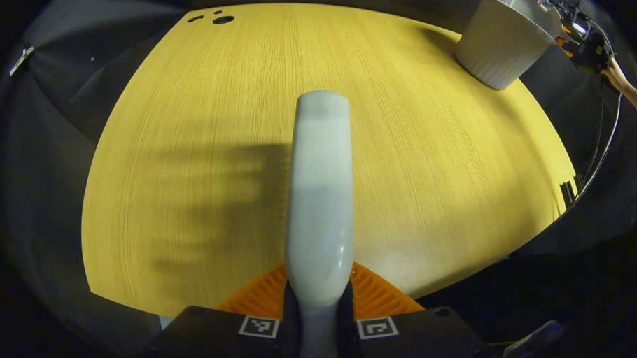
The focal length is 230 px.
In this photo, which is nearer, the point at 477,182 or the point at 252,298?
the point at 252,298

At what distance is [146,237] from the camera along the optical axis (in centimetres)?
19.0

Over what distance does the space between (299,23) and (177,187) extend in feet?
1.468

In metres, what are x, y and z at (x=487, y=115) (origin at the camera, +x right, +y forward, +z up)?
(0.339, 0.336, 0.134)

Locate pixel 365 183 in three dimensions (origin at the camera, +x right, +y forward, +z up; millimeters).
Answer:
(54, 251, -6)

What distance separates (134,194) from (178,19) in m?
0.590

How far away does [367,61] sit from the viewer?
34.4 centimetres

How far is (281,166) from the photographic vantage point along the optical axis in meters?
0.245

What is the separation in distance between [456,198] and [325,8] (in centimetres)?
59.9

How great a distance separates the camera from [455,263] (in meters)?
0.221

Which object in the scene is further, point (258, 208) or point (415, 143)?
point (415, 143)

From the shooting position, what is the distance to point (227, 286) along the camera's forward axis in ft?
0.615

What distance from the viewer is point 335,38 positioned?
0.366 meters

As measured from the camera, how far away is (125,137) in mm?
229

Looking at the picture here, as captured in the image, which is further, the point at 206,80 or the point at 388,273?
the point at 206,80

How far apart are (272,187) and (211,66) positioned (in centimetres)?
26.4

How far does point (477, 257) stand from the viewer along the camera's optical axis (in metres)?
0.225
